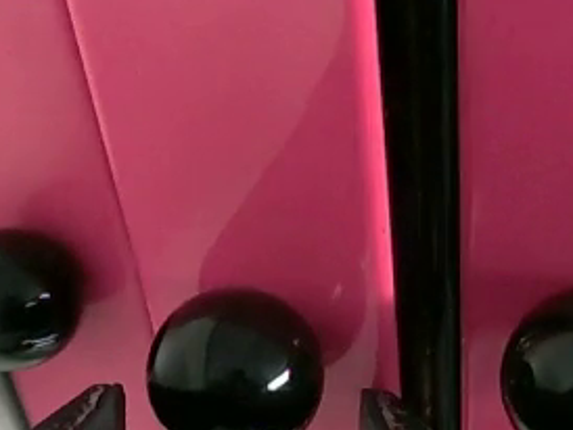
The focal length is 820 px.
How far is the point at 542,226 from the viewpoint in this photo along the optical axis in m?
0.13

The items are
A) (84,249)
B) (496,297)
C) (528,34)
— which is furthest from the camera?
(84,249)

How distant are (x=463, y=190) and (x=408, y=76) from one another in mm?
20

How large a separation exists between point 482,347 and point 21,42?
9.9 cm

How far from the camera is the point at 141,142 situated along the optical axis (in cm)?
14.7

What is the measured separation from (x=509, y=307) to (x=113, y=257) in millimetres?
78

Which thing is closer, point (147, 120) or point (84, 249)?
point (147, 120)

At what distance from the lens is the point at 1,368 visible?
171 millimetres

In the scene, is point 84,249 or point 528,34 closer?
point 528,34

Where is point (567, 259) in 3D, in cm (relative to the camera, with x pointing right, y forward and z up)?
(4.4, 13.0, -0.7)

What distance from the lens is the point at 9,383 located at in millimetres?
220

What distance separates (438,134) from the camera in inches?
5.18

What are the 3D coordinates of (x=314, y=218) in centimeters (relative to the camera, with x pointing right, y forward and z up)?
(0.5, 14.1, -0.1)

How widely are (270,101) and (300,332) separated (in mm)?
41

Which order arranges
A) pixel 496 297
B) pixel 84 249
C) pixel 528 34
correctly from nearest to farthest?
pixel 528 34 < pixel 496 297 < pixel 84 249

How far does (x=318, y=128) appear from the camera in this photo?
133 millimetres

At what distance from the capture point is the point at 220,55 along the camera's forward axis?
133 mm

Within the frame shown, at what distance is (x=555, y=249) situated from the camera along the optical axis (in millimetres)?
130

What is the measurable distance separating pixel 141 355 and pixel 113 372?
0.01m

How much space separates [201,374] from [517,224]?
5.7cm

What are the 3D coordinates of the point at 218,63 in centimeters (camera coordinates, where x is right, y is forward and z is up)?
(-1.1, 13.4, 2.4)

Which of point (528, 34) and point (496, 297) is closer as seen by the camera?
point (528, 34)

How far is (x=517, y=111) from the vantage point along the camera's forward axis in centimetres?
12.3
